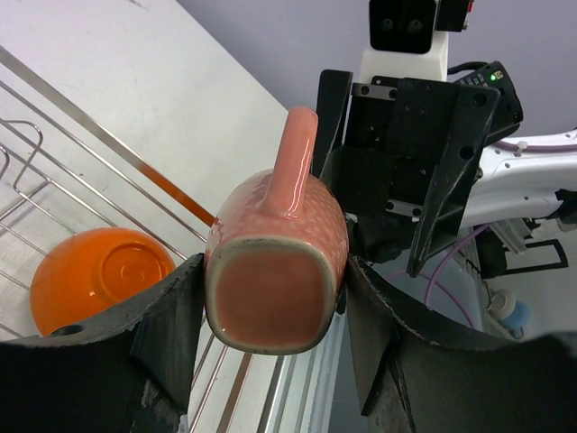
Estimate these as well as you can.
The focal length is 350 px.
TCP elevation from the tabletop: 24cm
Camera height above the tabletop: 35cm
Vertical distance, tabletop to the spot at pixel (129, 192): 0cm
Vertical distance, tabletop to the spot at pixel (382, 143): 26cm
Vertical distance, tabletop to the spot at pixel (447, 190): 29cm
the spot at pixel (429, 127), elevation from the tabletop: 29cm
